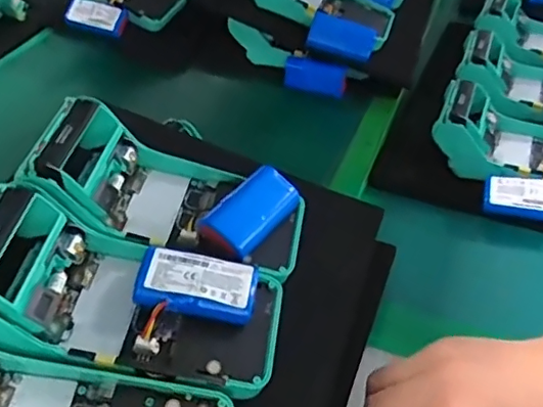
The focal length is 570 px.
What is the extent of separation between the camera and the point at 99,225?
0.344m

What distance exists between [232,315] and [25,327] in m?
0.104

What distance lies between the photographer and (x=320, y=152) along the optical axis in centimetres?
65.8

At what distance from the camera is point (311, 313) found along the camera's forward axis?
0.391 meters

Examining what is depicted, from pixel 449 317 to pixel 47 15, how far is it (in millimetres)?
625

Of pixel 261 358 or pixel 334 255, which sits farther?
pixel 334 255

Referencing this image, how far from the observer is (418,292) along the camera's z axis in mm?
448

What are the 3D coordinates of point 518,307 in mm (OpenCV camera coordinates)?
(192, 80, 438)

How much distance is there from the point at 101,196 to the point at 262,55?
356 millimetres

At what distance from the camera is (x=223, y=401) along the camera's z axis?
30.1cm

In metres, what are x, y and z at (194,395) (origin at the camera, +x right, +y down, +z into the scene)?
(-0.039, 0.098, 0.302)

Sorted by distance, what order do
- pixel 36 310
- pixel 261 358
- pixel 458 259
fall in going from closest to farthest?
pixel 36 310 → pixel 261 358 → pixel 458 259

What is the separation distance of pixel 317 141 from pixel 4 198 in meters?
0.407

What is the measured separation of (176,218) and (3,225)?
0.374 feet

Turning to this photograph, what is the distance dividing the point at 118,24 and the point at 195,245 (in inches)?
15.93

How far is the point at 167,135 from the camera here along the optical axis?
451 mm

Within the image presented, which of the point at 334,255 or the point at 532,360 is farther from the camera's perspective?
the point at 334,255

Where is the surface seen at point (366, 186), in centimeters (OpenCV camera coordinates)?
(8.9, -1.6, 52.7)

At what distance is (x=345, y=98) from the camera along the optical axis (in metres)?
0.607

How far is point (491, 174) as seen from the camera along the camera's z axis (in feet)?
1.645

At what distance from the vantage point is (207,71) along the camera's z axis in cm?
70.0

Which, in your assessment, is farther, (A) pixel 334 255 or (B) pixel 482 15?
(B) pixel 482 15

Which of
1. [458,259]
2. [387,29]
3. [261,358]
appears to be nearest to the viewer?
[261,358]
